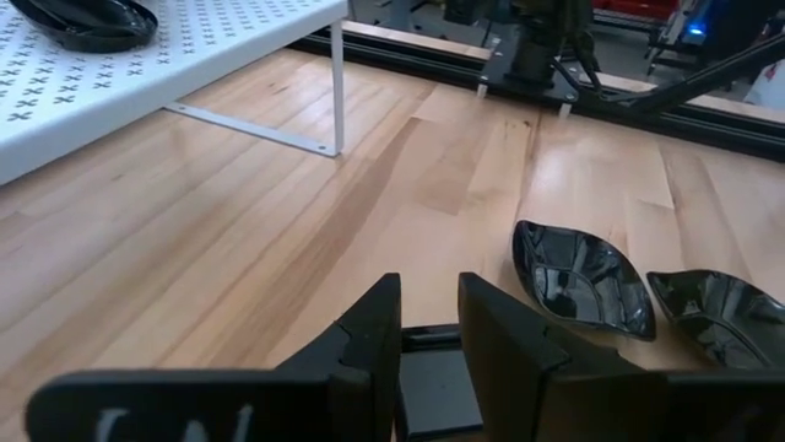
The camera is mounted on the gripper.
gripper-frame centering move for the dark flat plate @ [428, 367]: 0.8 centimeters to the right, 9.3 centimeters down
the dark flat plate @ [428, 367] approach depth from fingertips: 8.3 centimeters
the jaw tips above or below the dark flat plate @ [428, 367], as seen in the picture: above
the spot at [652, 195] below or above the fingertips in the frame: above
